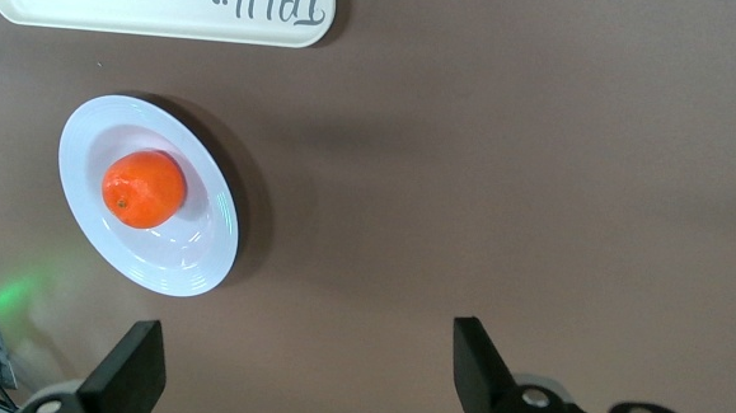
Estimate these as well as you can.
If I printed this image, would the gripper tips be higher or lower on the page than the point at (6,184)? Lower.
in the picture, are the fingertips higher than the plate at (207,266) No.
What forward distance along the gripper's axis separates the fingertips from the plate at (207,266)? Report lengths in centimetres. Around 31.6 centimetres.
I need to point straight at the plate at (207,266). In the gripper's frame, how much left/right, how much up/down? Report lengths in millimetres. 120 millimetres to the left, then 96 millimetres down.
